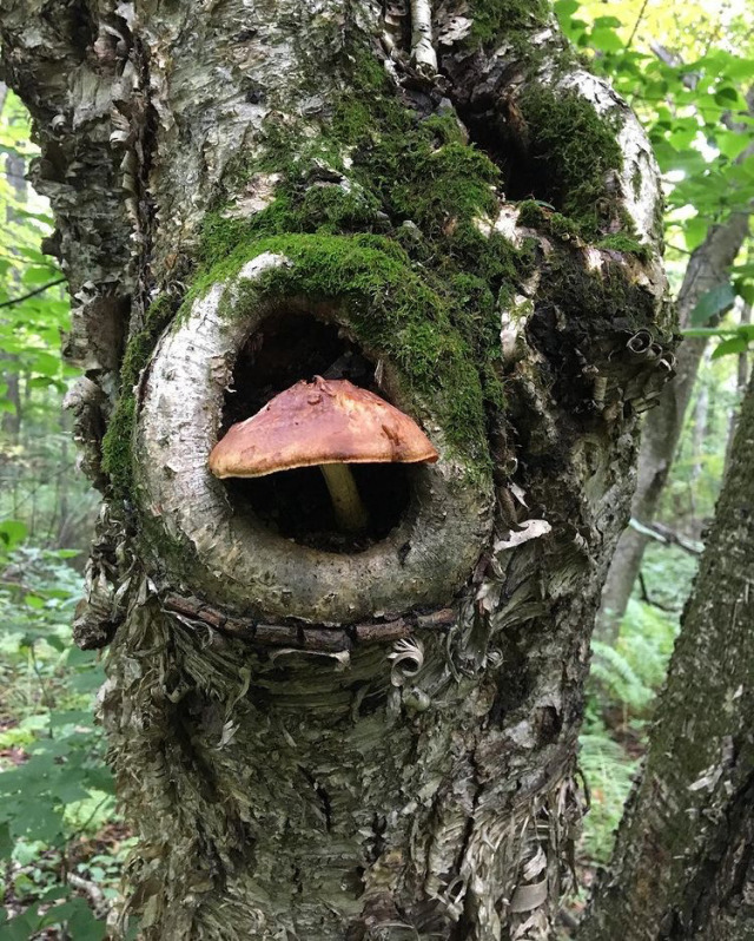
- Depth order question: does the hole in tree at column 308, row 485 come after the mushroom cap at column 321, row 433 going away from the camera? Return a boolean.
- True
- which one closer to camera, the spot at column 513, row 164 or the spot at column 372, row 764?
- The spot at column 372, row 764
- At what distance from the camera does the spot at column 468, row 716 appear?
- 386 mm
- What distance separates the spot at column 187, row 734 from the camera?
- 384 mm
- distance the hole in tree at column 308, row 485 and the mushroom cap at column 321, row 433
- 59 mm
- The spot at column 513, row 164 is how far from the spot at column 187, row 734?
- 319 mm
